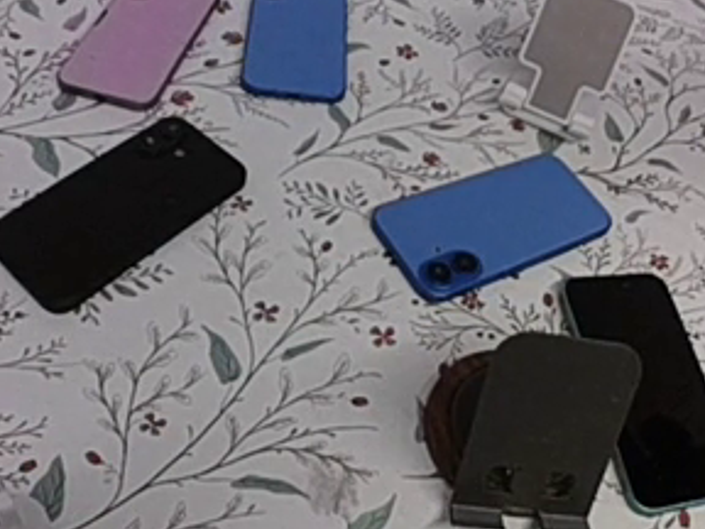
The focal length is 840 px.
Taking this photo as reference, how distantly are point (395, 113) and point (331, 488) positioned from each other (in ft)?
0.880

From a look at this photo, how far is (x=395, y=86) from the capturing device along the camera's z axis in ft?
1.864

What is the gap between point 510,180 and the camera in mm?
518

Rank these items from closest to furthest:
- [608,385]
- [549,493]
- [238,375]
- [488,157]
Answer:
[608,385]
[549,493]
[238,375]
[488,157]

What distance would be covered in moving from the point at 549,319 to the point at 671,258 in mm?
109

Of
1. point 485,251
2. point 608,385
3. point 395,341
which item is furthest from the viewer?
point 485,251

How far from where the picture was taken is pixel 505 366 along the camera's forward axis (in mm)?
347

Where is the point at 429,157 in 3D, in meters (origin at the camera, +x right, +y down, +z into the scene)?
(0.049, -0.068, 0.529)

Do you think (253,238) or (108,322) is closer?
(108,322)

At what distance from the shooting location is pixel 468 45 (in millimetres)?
615

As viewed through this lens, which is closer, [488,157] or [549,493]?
[549,493]

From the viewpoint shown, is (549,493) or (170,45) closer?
(549,493)

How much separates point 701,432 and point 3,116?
0.451m

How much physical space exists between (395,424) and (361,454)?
0.95 inches

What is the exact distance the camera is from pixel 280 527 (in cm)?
36.5

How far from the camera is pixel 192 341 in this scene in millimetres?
417

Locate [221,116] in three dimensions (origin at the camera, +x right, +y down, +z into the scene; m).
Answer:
(-0.084, -0.093, 0.522)

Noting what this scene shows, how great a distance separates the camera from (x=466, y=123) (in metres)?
0.555

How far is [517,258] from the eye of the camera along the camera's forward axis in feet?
1.570

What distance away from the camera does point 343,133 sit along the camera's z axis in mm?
530

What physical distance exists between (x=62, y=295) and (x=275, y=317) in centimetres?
11.1

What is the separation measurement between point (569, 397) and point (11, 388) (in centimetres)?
26.1

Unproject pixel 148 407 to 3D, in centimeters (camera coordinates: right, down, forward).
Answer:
(-9.8, 6.9, 39.0)
